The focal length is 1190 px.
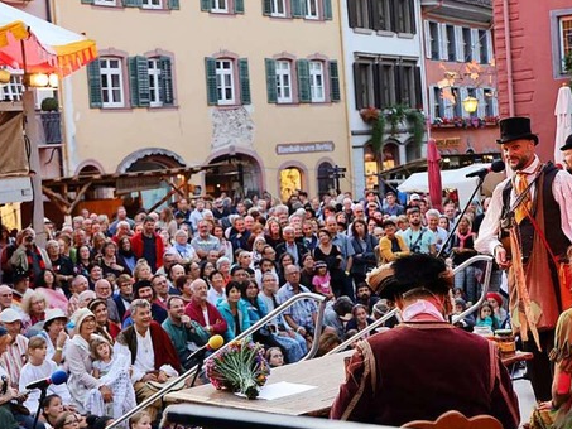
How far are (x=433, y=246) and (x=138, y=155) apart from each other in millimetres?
15245

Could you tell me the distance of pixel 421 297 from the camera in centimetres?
435

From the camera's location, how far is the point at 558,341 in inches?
189

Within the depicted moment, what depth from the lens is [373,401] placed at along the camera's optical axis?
419 cm

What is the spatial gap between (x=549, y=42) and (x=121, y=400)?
2140cm

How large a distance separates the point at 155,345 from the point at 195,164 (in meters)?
21.1

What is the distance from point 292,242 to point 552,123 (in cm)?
1394

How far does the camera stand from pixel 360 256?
1658cm

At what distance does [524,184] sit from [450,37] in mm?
39382

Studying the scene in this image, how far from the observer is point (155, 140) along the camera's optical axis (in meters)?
30.5

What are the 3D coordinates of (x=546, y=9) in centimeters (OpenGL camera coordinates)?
(629, 496, -2888)

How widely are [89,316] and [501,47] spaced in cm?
2115

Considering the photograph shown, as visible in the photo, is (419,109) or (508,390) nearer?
(508,390)

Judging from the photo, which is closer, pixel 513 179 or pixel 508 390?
pixel 508 390

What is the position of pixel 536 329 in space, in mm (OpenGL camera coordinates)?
(1319, -610, -6296)

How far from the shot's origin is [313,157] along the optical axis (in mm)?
35835

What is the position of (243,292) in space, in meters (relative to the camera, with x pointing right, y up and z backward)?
(-0.48, -0.86, -13.24)

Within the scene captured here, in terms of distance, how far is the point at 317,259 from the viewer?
16.0m

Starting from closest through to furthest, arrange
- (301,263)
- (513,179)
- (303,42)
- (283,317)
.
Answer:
(513,179) < (283,317) < (301,263) < (303,42)

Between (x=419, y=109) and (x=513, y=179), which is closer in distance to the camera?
(x=513, y=179)

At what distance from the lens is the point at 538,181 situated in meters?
6.42

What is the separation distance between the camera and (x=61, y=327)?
1078cm

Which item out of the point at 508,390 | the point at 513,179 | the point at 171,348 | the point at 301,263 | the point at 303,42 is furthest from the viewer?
the point at 303,42
